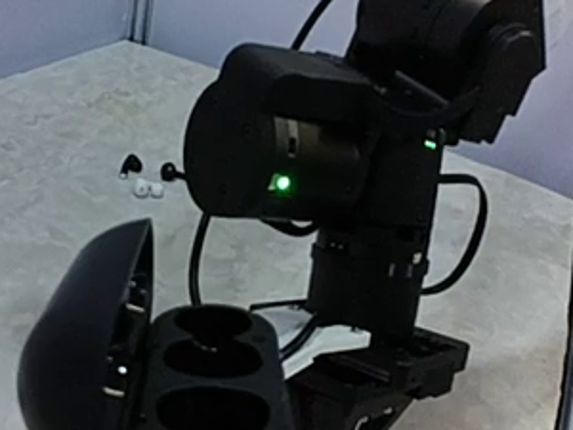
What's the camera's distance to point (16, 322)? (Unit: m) Approximately 0.416 meters.
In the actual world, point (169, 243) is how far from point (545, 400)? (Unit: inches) ~12.9 inches
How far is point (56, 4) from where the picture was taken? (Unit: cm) Around 82.3 centimeters.
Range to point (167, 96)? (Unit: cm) Maybe 80.0 centimeters.
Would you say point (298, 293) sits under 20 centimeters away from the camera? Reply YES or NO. NO.
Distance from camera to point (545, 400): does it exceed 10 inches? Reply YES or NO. YES.
